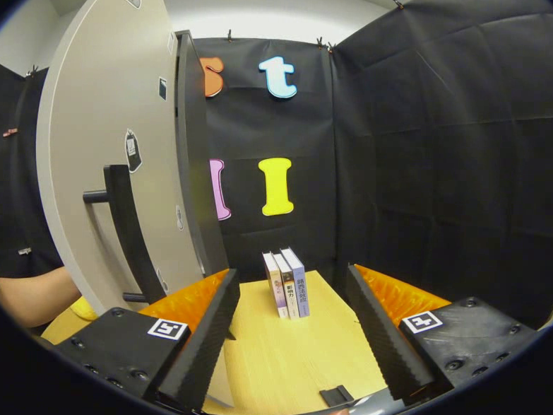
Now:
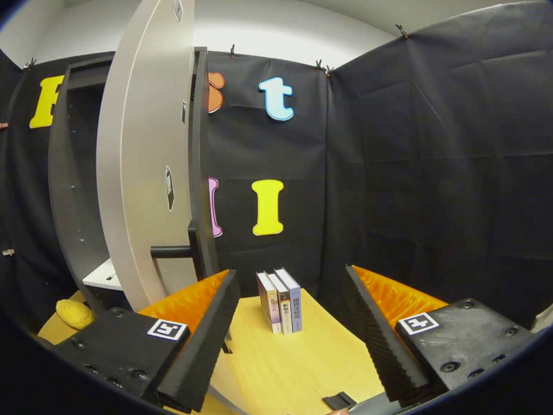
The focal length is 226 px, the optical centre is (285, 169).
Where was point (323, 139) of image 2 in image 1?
[330, 114]
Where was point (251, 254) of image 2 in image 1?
[262, 235]
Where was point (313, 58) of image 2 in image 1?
[314, 36]
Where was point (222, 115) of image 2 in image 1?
[223, 97]
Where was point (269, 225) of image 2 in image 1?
[279, 204]
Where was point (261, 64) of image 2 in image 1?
[260, 46]
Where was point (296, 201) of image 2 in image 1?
[306, 179]
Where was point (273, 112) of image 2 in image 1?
[275, 90]
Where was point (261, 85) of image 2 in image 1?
[261, 65]
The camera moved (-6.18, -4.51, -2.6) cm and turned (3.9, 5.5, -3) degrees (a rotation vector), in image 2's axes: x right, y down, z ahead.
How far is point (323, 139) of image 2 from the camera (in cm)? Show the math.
Same point in image 1: (330, 114)
Lens distortion: too large to triangulate
Depth: about 114.3 cm
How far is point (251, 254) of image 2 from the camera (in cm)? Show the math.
Same point in image 1: (262, 235)
Lens distortion: too large to triangulate
Depth: about 100.6 cm
